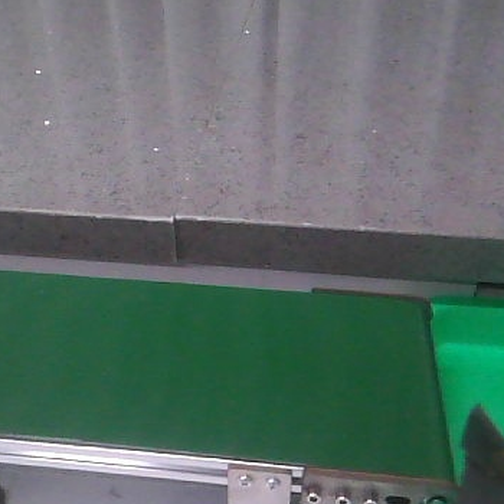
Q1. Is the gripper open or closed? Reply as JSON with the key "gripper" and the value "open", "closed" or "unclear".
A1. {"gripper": "unclear"}

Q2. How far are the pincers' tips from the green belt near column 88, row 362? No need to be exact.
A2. 0.33 metres

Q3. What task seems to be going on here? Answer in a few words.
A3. Possibly conveyor belt handling or sorting

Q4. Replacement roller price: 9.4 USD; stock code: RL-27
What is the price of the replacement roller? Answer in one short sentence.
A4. The replacement roller costs 9.4 USD.

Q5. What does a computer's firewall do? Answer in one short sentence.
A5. A firewall filters network traffic to block unwanted connections.

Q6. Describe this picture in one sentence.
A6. An empty green conveyor belt with a metal frame runs beside a speckled grey surface, with a bright green bin-like object at its right end and a dark pointed shape in the lower right corner.

